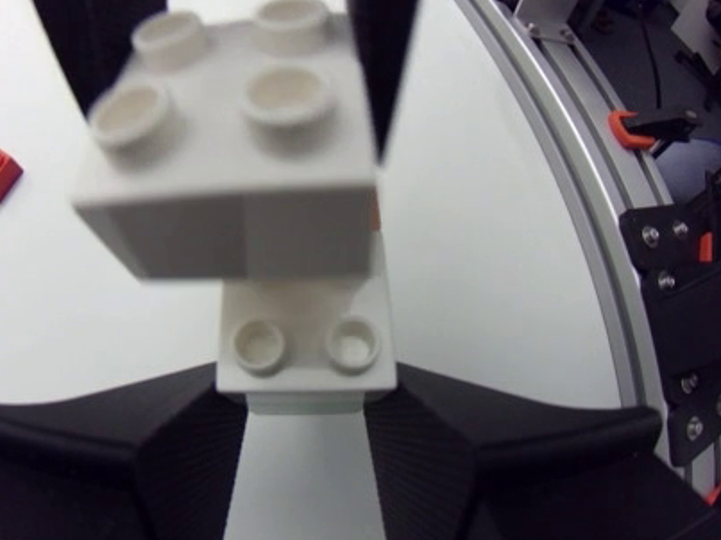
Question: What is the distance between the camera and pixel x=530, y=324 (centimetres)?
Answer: 22.1

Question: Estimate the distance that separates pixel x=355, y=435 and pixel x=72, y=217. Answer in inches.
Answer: 8.2

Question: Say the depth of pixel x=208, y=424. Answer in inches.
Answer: 2.6

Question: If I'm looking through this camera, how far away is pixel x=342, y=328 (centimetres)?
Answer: 6.7

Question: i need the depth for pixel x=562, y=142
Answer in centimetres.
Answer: 24.9

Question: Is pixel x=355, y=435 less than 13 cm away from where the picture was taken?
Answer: Nope

